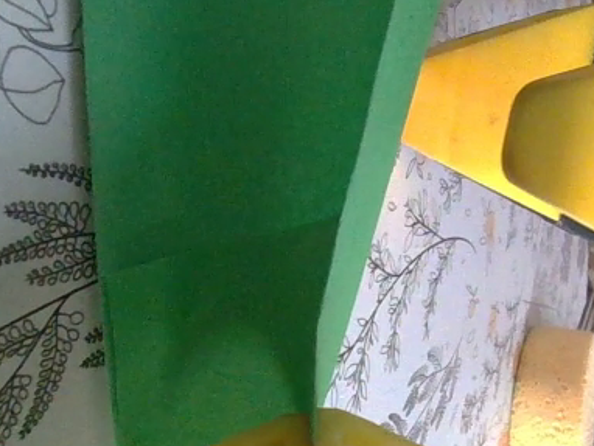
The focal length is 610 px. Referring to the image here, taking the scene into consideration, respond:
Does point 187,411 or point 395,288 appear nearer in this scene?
point 187,411

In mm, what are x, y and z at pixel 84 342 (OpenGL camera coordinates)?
(-30, -17, -87)

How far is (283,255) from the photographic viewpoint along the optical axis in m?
0.08

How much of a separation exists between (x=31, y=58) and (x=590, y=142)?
0.248 feet

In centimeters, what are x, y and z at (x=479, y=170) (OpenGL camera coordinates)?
(4.7, 1.4, -15.6)

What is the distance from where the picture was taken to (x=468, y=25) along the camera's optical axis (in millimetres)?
233

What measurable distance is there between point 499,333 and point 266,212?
252mm

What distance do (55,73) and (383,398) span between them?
0.14 metres

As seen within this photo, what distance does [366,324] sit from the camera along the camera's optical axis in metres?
0.17

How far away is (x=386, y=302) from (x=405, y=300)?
1.4 centimetres

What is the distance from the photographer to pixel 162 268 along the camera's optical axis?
8.5 centimetres

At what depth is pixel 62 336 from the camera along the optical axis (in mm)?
83

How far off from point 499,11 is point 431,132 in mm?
151

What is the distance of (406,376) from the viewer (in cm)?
19.5

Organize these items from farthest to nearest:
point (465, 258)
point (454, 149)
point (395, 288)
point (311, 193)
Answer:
1. point (465, 258)
2. point (395, 288)
3. point (454, 149)
4. point (311, 193)

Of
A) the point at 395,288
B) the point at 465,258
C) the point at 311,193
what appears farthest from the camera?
the point at 465,258

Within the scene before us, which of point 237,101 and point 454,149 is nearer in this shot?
point 237,101

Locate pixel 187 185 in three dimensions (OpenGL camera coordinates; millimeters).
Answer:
(-15, 5, -83)

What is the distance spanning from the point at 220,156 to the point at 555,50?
109mm

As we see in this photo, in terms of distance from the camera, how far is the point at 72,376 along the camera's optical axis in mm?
85

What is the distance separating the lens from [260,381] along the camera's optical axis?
8.8 cm

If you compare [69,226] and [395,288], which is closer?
[69,226]

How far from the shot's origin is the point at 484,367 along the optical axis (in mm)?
278
